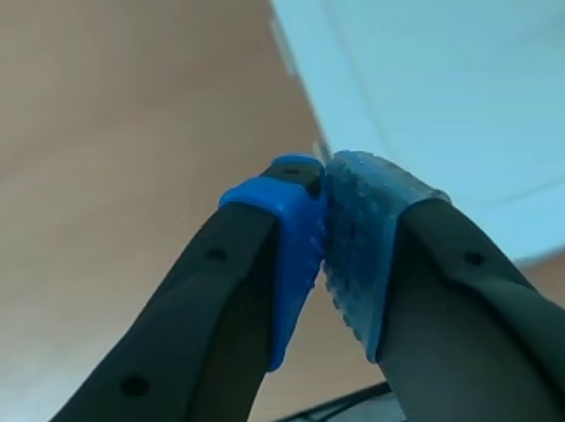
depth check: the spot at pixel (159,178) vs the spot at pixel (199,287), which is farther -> The spot at pixel (159,178).
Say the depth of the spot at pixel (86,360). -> Maybe 53.5cm.
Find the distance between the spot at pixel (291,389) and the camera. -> Around 50.2cm.
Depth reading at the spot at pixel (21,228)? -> Somewhere near 57.2cm.
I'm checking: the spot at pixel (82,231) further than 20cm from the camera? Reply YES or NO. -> YES
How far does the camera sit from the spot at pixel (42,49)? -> Its depth is about 59.7cm.
